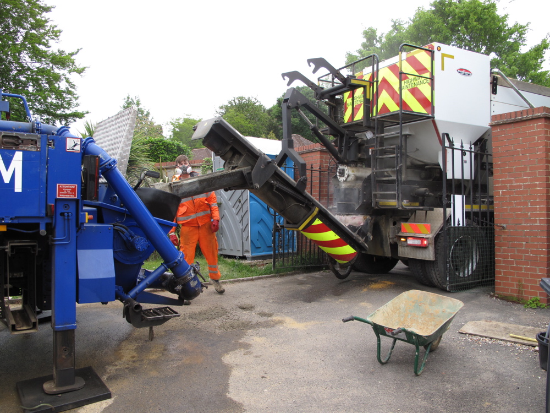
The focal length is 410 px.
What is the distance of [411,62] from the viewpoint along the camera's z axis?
6000 mm

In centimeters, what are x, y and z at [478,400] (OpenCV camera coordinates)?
(149, 142, 301)

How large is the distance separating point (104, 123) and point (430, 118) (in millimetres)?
4371

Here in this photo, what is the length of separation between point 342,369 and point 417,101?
13.4ft

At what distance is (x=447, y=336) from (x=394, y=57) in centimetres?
426

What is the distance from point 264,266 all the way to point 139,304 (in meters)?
4.81

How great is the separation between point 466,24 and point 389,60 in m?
21.5

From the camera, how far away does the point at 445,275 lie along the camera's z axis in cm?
600

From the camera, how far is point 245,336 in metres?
4.39

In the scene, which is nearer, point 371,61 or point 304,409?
point 304,409

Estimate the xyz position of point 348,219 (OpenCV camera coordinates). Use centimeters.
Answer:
(114, 21, 638)

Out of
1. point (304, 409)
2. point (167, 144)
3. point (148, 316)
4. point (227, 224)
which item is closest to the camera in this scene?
point (304, 409)

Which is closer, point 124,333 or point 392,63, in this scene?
point 124,333

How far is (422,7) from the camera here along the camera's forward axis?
27547 mm

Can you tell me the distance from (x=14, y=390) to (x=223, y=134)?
3.02 metres

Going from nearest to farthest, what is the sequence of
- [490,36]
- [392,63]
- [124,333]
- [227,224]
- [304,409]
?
[304,409], [124,333], [392,63], [227,224], [490,36]

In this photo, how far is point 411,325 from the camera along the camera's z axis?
155 inches

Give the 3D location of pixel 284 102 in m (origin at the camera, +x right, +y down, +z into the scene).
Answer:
(0.13, -1.47, 5.83)

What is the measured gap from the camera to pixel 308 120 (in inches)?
244

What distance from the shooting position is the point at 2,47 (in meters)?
13.0

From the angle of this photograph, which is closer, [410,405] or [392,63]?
[410,405]

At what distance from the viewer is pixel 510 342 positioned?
13.5 ft

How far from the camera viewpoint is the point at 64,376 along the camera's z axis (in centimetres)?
297
